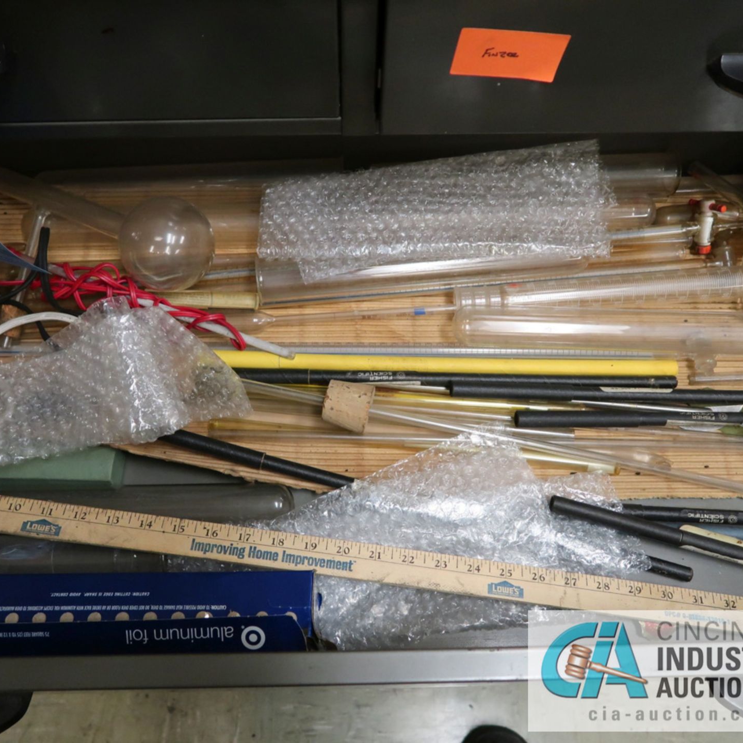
Next: overall length of the yellow rod located at (457, 362). Answer in inches. Answer: 14.7 in
Could you figure out which of the aluminum foil box and the glass graduated cylinder located at (647, 287) is farther away? Answer: The glass graduated cylinder
